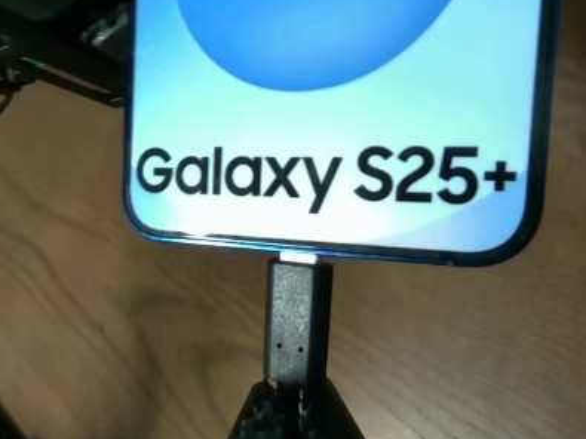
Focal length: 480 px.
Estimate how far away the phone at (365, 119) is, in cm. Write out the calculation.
Physical size ~ 7.1 cm
Edges: (126, 115), (547, 123)
Apparent size = sqrt((547 - 126)**2 + (123 - 115)**2) = 421 px
Depth = focal length * physical size / apparent size = 480 * 7.1 / 421 = 8.1 cm
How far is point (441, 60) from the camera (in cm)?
7.4
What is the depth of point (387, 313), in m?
0.288
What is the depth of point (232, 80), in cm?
8.3
